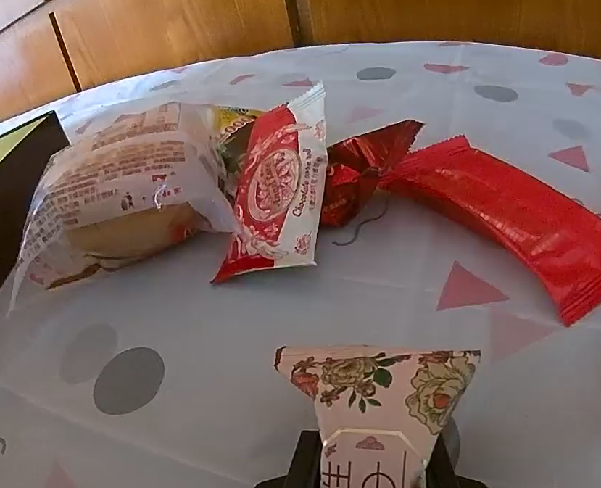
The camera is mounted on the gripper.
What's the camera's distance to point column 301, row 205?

6.9 inches.

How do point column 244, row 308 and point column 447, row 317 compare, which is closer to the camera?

Point column 447, row 317.

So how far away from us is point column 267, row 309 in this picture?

6.6 inches.

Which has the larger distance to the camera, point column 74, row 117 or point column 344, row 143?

Point column 74, row 117.

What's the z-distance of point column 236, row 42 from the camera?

19.5 inches.

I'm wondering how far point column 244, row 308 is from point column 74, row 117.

16.2 inches.

